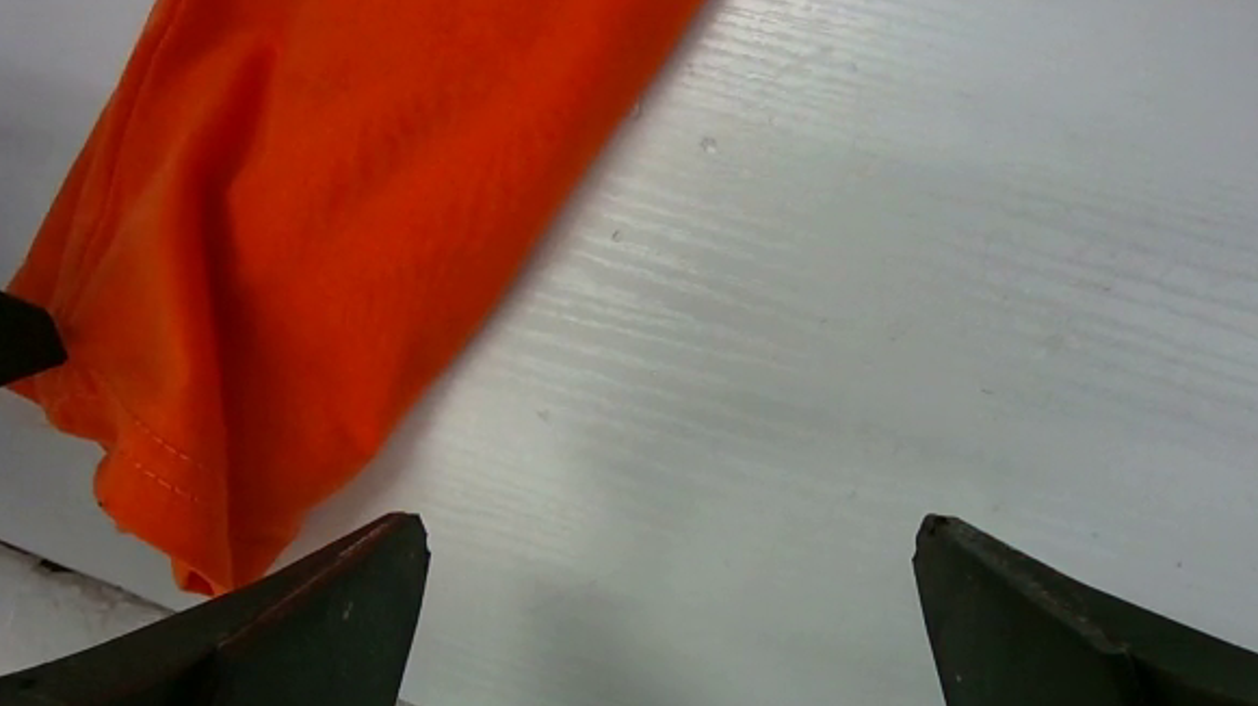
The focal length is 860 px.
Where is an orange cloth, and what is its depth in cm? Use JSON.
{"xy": [367, 94], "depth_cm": 18.0}
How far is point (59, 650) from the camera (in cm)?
22.9
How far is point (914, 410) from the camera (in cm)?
17.3
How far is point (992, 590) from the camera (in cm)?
11.1
